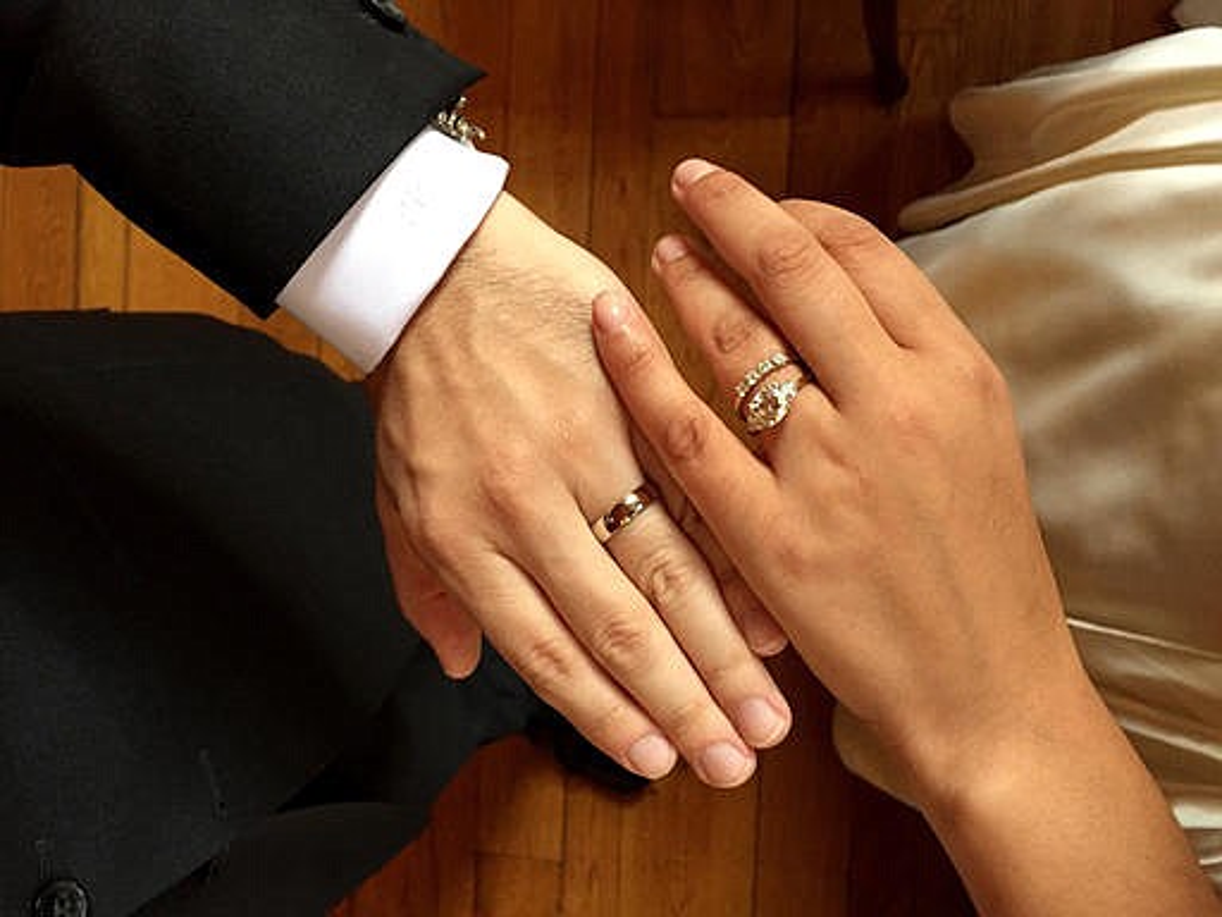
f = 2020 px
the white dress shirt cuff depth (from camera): 61 cm.
